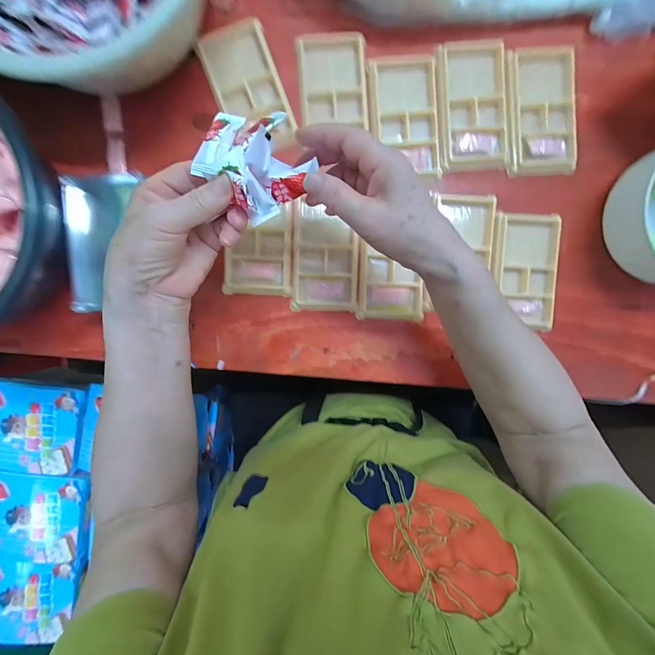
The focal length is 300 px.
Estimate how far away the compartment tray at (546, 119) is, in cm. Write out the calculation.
Edge pixels: (542, 47), (542, 175)
Physical size: about 15.1 cm
Size in the image = 175 - 47 = 128 px
Distance from the camera = focal length * physical size / size in the image = 300 * 15.1 / 128 = 35.4 cm
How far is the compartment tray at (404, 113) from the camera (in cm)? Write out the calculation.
Edge pixels: (421, 54), (431, 189)
Physical size: about 15.7 cm
Size in the image = sqrt((431 - 421)^2 + (189 - 54)^2) = 135 px
Distance from the camera = focal length * physical size / size in the image = 300 * 15.7 / 135 = 34.9 cm
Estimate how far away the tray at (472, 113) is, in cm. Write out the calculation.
Edge pixels: (469, 41), (475, 170)
Physical size: about 15.2 cm
Size in the image = sqrt((475 - 469)^2 + (170 - 41)^2) = 129 px
Distance from the camera = focal length * physical size / size in the image = 300 * 15.2 / 129 = 35.3 cm
